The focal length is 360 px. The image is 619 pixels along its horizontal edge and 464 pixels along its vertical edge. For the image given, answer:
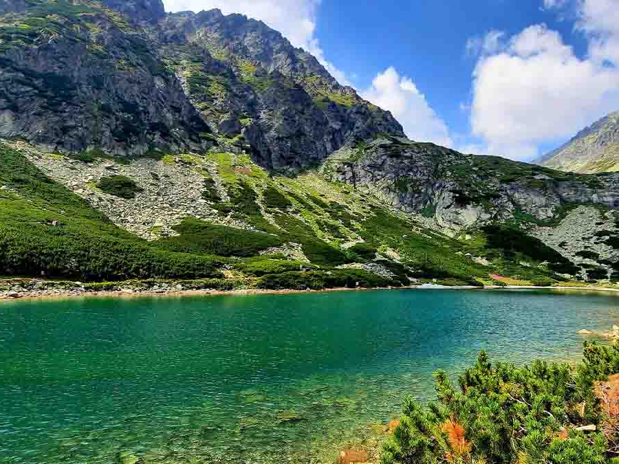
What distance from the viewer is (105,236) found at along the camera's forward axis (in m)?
70.9

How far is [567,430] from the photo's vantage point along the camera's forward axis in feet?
26.9

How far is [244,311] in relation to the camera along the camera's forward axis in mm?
44849

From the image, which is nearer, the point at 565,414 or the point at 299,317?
the point at 565,414

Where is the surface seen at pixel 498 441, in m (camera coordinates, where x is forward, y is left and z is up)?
(7.96, -4.30, -4.75)

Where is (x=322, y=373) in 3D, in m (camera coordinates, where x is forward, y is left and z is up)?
(21.76, -0.86, -8.55)

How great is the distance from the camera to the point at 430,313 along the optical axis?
46.6 meters

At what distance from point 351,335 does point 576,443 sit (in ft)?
88.9

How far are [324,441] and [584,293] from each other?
285 ft

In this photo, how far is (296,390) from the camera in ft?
62.2

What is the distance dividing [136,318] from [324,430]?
97.6ft

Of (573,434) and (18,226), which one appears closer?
(573,434)

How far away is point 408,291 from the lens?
247 feet

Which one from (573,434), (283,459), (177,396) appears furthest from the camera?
(177,396)

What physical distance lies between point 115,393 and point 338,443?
1151 centimetres

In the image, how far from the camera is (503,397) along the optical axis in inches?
393

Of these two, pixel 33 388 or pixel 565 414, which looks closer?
pixel 565 414

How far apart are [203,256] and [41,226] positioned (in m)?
27.2

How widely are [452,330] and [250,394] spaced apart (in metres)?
24.7

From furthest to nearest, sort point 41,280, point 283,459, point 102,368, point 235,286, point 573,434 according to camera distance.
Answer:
point 235,286
point 41,280
point 102,368
point 283,459
point 573,434

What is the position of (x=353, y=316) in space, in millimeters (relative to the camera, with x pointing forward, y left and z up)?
(43262, -5348, -10221)

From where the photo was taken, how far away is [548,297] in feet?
224

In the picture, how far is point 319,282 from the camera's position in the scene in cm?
7260
